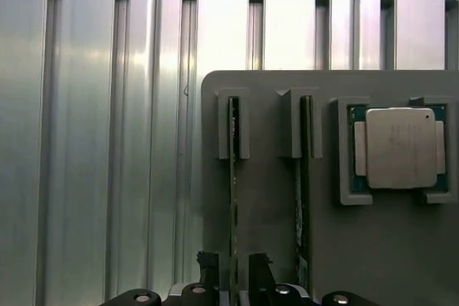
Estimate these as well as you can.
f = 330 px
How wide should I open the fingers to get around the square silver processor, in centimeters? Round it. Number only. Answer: 4
